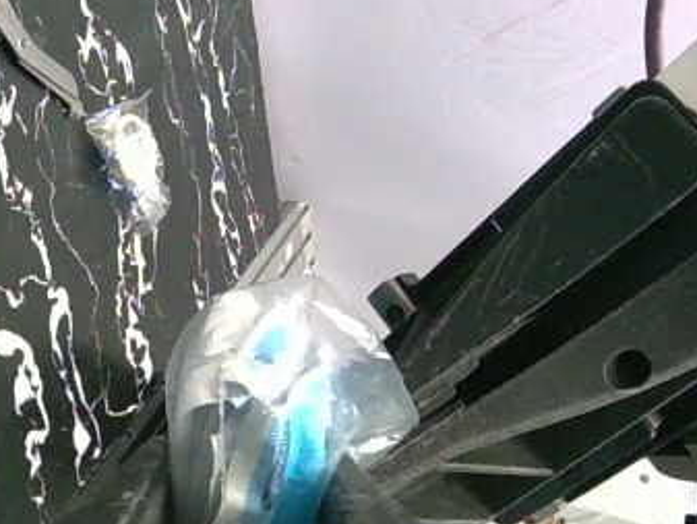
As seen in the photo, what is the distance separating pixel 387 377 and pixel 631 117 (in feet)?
0.263

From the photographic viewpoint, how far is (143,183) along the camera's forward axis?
449mm

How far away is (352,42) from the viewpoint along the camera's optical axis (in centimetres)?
68.7

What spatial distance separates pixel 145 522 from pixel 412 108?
2.082 feet

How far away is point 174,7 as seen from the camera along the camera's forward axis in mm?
525

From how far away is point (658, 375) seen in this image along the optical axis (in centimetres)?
17.3

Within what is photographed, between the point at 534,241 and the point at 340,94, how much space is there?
1.806 ft

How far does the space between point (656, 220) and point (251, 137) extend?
0.511m

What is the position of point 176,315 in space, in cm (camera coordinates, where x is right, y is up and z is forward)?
(-11.5, -3.6, 53.4)

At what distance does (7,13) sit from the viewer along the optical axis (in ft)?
1.167

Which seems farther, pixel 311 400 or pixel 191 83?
pixel 191 83

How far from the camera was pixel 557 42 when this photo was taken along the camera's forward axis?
65.8 cm

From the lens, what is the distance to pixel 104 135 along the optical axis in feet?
1.405

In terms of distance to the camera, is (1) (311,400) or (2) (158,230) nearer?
(1) (311,400)

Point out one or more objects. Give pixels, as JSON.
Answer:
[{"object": "small clear packet", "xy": [127, 162]}]

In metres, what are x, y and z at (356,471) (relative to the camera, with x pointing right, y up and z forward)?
(0.001, -0.032, 0.124)

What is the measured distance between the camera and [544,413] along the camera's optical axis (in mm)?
171

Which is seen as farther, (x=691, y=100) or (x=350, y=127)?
(x=350, y=127)
